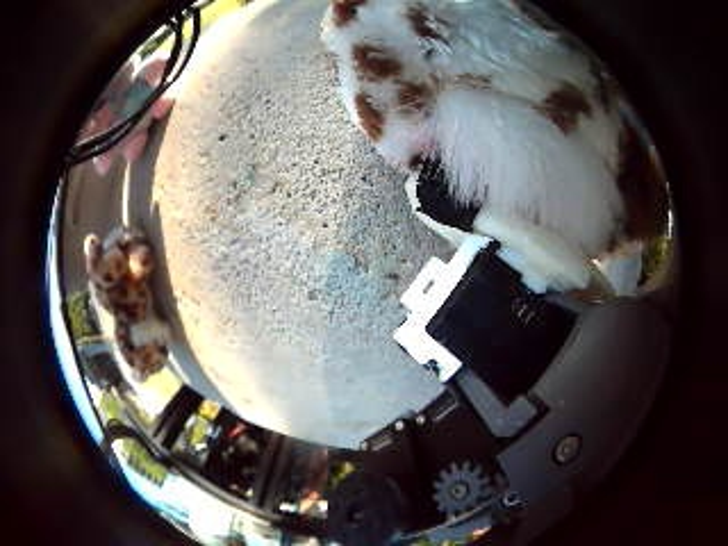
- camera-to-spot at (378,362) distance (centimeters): 10.4
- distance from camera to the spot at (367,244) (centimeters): 8.0
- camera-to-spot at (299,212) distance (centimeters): 7.6
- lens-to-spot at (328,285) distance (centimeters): 8.7
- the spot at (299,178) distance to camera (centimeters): 7.1
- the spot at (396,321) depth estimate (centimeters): 9.3
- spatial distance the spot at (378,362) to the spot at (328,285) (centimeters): 6.2
